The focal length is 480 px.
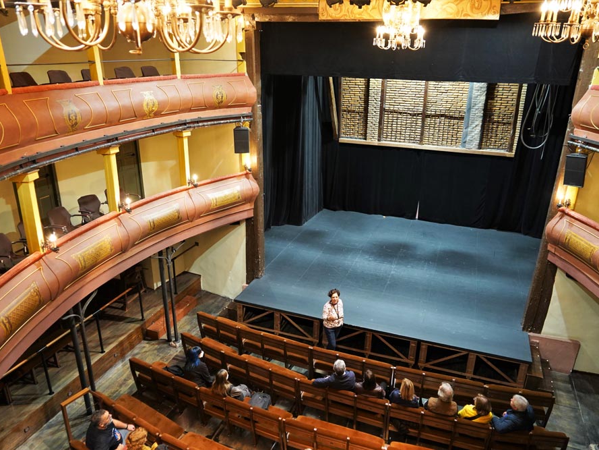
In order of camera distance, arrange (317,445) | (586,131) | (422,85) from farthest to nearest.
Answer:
(422,85) > (586,131) > (317,445)

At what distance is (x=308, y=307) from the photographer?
918 cm

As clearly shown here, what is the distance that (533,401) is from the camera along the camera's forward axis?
681cm

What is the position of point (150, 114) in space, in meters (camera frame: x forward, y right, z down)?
(7.67, -2.39, -1.77)

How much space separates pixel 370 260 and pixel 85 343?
6.19 m

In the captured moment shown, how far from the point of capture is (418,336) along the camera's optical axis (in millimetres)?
8280

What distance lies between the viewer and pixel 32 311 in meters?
5.90

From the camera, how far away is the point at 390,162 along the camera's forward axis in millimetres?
13475

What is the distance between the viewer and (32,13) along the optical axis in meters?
3.02

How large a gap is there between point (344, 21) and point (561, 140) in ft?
20.5

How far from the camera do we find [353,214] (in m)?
14.0

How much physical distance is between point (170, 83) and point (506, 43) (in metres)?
5.60

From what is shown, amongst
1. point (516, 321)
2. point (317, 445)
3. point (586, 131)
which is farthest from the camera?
point (516, 321)

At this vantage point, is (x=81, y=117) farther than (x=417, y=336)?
No

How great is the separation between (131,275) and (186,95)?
163 inches

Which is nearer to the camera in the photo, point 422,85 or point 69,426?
point 69,426

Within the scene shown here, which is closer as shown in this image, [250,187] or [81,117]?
[81,117]

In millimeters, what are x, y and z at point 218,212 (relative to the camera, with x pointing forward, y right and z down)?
(9486, -1603, -240)

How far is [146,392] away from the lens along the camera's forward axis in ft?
25.2

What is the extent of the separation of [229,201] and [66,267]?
12.1 ft

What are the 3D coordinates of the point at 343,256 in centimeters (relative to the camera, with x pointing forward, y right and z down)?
(1123, 103, 73)

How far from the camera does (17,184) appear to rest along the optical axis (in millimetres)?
5924

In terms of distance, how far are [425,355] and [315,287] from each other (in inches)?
102
